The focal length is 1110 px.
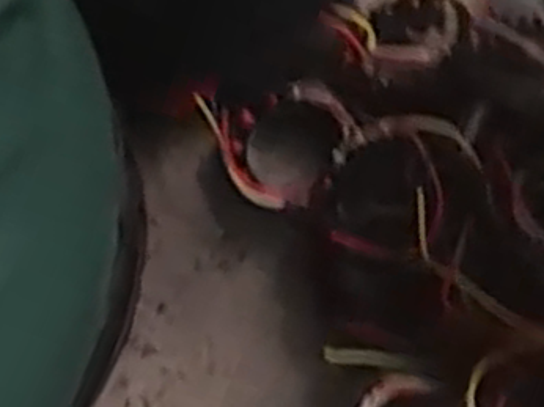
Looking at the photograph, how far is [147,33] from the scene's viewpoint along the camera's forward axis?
62.8cm

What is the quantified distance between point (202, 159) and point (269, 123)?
0.223 feet

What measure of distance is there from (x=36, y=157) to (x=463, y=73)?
0.50 m

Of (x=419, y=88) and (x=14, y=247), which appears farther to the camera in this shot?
(x=419, y=88)

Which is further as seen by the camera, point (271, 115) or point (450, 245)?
point (271, 115)

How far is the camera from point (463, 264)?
0.81m

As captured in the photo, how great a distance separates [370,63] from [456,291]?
20.0cm

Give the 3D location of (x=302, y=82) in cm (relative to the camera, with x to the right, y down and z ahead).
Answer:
(2.5, -9.8, 89.5)

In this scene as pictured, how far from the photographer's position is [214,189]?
92.9 centimetres

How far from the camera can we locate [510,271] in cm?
80.7

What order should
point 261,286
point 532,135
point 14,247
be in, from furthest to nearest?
1. point 261,286
2. point 532,135
3. point 14,247

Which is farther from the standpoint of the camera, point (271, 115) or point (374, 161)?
point (271, 115)

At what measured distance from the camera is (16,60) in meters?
0.42

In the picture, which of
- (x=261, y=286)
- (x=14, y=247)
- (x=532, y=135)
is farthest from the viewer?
(x=261, y=286)

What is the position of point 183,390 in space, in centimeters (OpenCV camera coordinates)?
(-7.1, 15.0, 89.7)

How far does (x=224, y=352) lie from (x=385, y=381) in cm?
15.6

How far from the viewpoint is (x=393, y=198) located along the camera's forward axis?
2.772ft

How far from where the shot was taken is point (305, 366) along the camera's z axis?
35.19 inches

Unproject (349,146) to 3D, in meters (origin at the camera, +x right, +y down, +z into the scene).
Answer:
(0.060, -0.044, 0.852)

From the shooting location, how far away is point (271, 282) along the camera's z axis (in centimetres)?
91.1

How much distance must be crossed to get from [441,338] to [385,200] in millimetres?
113

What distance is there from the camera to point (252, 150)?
36.48 inches

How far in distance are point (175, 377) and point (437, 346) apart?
0.708 ft
